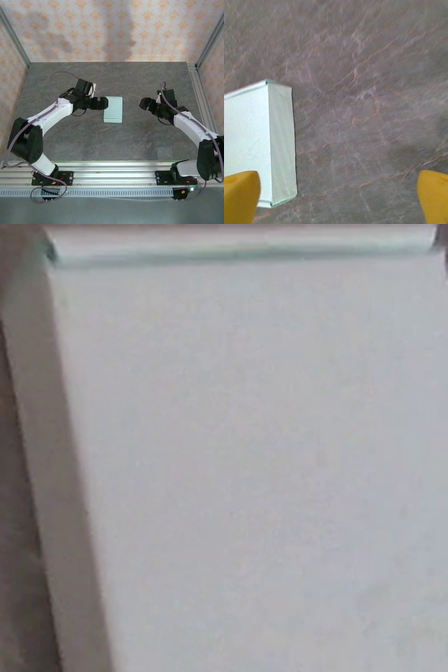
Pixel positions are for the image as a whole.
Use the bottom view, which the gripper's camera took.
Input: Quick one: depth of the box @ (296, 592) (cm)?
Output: The depth is 19.0 cm.
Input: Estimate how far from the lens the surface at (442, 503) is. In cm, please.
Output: Approximately 21.4 cm.
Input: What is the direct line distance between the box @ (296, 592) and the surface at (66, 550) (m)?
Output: They're about 0.051 m apart.
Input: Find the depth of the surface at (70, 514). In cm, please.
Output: I'd estimate 18.4 cm.
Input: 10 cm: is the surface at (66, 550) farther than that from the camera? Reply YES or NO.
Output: YES
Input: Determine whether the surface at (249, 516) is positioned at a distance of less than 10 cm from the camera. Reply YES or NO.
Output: NO
